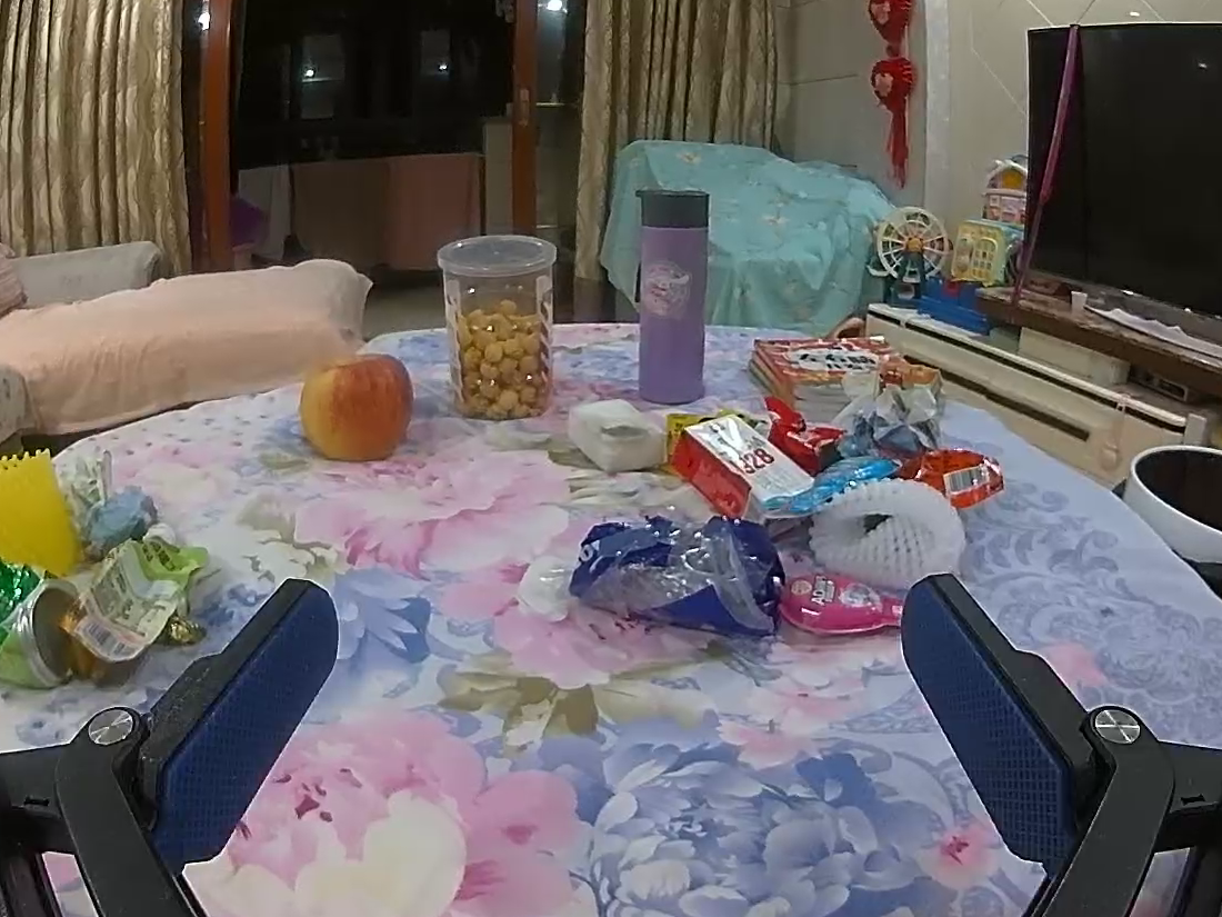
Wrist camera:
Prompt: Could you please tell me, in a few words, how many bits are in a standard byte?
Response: Eight bits

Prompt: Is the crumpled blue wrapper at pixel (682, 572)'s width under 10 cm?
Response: Yes

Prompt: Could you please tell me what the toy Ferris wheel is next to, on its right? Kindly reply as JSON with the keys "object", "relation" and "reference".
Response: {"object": "toy Ferris wheel", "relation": "next to", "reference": "yellow toy"}

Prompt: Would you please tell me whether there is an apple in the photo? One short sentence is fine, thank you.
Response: Yes, there is an apple on the table.

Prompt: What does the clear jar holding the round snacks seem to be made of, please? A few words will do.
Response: Clear plastic

